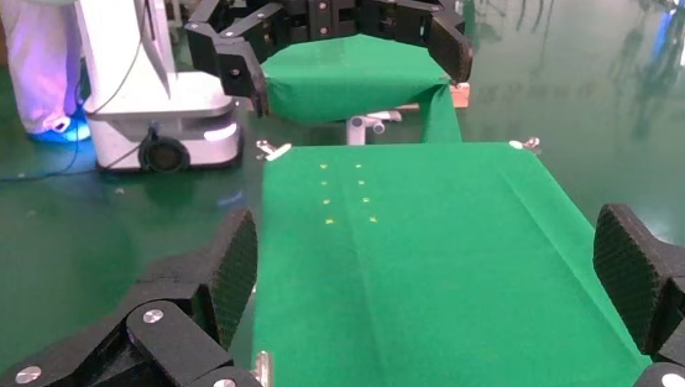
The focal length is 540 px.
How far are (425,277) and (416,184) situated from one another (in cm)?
25.4

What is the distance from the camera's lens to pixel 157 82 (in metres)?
1.989

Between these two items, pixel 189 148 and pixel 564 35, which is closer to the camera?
pixel 189 148

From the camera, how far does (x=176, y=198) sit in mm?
1939

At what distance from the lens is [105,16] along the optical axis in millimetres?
1838

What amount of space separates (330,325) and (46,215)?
1.534 m

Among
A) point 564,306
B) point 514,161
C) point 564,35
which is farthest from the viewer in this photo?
point 564,35

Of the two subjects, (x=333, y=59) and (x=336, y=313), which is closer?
(x=336, y=313)

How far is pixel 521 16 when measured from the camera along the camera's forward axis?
3874mm

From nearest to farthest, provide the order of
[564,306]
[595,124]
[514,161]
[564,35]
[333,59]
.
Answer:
[564,306] → [514,161] → [333,59] → [595,124] → [564,35]

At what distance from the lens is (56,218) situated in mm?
1890

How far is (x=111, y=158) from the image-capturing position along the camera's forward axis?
6.696 ft

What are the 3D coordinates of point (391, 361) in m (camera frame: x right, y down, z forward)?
(0.062, 0.209, 0.668)

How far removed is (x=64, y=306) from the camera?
153.7 cm

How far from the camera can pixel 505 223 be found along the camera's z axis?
891 mm

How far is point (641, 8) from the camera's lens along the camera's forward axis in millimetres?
3982

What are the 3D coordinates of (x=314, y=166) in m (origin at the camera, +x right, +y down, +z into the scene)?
(-0.052, -0.053, 1.067)

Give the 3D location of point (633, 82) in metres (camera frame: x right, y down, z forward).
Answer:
(1.624, -0.621, 2.856)

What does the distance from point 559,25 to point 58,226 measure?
3352 millimetres

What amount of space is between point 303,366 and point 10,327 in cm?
115.8

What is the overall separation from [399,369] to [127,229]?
1.384 m

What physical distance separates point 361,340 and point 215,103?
1.485 metres

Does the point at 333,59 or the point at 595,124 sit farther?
the point at 595,124
